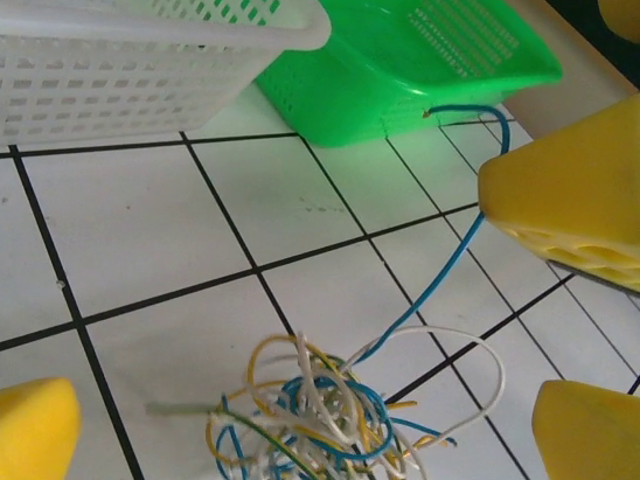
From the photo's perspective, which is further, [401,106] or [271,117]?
[271,117]

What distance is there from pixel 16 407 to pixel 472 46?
23.54 inches

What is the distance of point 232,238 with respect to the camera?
0.27 meters

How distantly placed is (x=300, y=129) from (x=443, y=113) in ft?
0.59

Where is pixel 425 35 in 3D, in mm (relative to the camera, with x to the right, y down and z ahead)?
(134, -260, 589)

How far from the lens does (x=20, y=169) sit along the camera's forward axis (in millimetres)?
227

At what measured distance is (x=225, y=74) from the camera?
0.789 ft

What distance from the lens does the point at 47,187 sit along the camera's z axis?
229mm

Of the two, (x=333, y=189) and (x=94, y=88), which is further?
(x=333, y=189)

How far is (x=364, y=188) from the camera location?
1.206 ft

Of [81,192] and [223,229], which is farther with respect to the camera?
[223,229]

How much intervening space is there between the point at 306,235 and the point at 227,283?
0.07m

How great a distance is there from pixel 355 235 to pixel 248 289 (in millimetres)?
102

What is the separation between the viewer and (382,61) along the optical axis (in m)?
0.51

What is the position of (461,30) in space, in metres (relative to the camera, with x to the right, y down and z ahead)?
(0.172, -0.254, 0.563)

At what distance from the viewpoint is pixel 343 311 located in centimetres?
28.4

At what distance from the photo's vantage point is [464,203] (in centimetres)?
43.2
